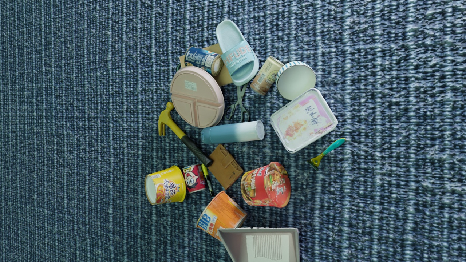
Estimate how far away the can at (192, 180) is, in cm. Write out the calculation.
Opposite edges: (192, 165), (198, 191)
Physical size parallel to the image plane ≈ 9.7 cm
Apparent size = sqrt((198 - 192)^2 + (191 - 165)^2) = 27 px
Focal length ≈ 330 px
Depth = focal length * physical size / apparent size = 330 * 9.7 / 27 = 118.6 cm
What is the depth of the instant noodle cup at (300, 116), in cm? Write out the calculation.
Opposite edges: (277, 135), (327, 104)
Physical size parallel to the image plane ≈ 17.6 cm
Apparent size = sqrt((327 - 277)^2 + (135 - 104)^2) = 59 px
Depth = focal length * physical size / apparent size = 330 * 17.6 / 59 = 98.4 cm
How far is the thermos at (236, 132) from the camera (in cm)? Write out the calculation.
Opposite edges: (201, 136), (264, 129)
Physical size parallel to the image plane ≈ 21.2 cm
Apparent size = sqrt((264 - 201)^2 + (136 - 129)^2) = 63 px
Depth = focal length * physical size / apparent size = 330 * 21.2 / 63 = 111.0 cm
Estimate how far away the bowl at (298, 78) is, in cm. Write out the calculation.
Opposite edges: (277, 89), (312, 68)
Physical size parallel to the image plane ≈ 12.0 cm
Apparent size = sqrt((312 - 277)^2 + (89 - 68)^2) = 41 px
Depth = focal length * physical size / apparent size = 330 * 12.0 / 41 = 96.6 cm
